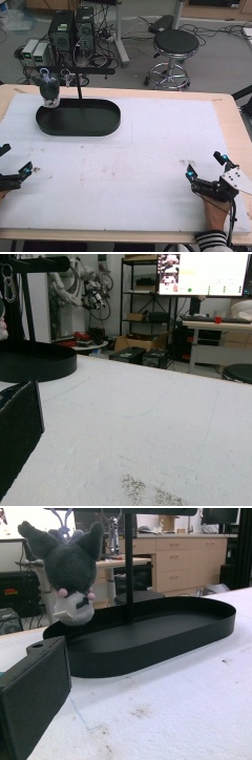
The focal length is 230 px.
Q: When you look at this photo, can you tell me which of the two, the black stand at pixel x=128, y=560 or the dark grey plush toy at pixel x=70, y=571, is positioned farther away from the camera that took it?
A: the black stand
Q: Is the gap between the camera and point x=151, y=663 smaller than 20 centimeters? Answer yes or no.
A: no
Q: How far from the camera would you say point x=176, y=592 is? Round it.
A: about 312 centimeters
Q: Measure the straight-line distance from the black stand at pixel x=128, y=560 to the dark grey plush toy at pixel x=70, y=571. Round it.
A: about 11 centimeters
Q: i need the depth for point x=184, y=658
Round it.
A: about 27 centimeters
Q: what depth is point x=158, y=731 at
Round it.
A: about 17 centimeters
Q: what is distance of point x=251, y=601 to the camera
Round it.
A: about 48 centimeters
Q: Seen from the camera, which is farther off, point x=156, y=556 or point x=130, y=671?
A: point x=156, y=556
